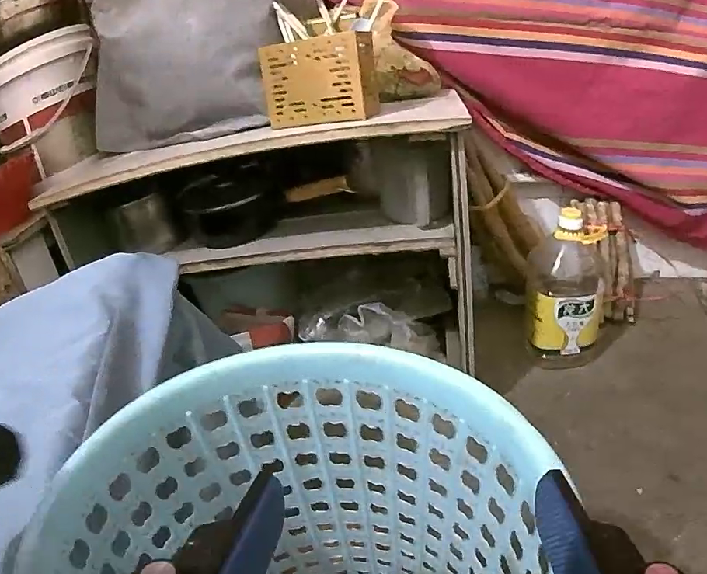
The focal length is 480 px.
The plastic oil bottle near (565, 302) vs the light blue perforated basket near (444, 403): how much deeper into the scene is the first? by 63.6cm
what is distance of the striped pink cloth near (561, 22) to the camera Depth: 80.5cm.
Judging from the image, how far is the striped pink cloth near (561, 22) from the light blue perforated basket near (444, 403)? I get 90.9cm.
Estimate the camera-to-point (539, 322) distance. About 92.6cm.
